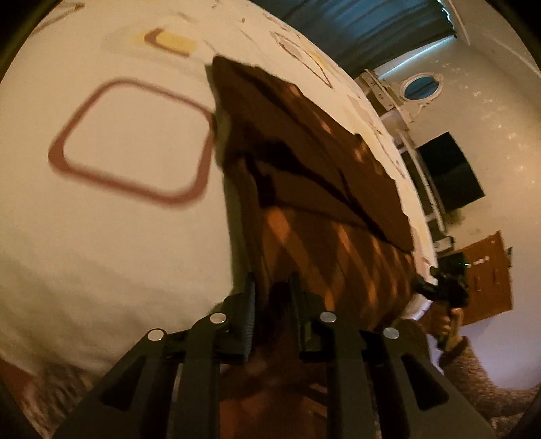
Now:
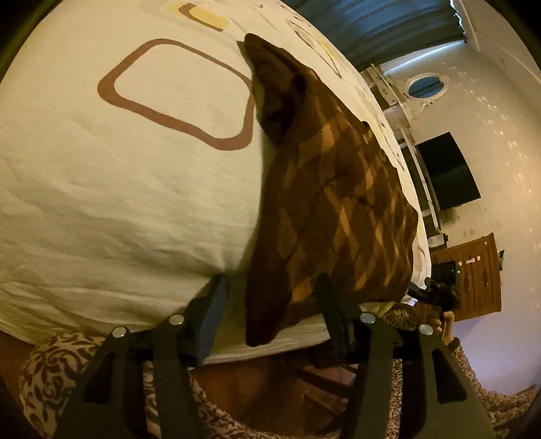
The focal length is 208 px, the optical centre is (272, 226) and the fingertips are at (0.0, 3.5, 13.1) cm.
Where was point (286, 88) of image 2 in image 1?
[252, 118]
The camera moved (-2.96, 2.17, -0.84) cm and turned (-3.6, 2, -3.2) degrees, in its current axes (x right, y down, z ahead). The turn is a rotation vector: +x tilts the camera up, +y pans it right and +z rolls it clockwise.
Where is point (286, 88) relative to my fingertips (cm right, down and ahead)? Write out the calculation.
Match in image 1: (252, 118)
Lens distortion: too large to triangulate
Depth: about 15.3 cm
Right of the camera: about 1.3 cm
Down from the camera: about -12.2 cm
Offset = (right, down, depth) - fingertips = (1.3, -12.2, 15.3) - (0.0, 3.5, 13.1) = (1.3, -15.7, 2.2) cm
Is that point where the fingertips would close? no
